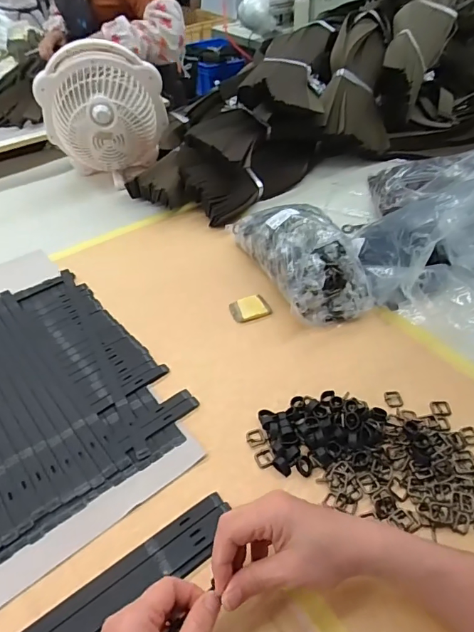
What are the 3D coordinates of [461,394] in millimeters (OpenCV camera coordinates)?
(292, 102, 556)

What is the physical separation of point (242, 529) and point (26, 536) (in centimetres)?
24.1

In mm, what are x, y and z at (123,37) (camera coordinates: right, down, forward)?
(-294, -722, 1106)

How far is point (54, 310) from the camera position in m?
0.681

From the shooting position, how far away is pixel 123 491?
47.0 cm

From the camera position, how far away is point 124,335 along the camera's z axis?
0.637m

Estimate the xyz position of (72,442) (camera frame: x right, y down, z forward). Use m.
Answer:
(-0.196, 0.150, 0.507)

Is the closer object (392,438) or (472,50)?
(392,438)

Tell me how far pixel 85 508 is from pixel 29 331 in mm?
304

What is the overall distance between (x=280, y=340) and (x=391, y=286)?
18.9 centimetres

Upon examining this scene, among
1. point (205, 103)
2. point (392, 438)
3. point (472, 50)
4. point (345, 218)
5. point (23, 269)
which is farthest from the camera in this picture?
point (472, 50)

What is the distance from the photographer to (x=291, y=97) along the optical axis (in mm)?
902

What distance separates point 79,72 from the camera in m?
0.856

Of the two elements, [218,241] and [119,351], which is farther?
[218,241]

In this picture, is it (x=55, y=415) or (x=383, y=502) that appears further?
(x=55, y=415)

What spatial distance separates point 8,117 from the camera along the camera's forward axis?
1061mm

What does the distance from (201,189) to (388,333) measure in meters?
0.455

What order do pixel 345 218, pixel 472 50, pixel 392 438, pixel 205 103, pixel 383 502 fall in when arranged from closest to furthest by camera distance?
pixel 383 502 < pixel 392 438 < pixel 345 218 < pixel 205 103 < pixel 472 50

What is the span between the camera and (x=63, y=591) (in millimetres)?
403

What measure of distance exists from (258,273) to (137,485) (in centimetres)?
38.6

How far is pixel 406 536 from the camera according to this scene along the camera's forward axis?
35.3 centimetres

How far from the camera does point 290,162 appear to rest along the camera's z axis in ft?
3.235

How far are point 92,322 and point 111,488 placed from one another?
0.902ft
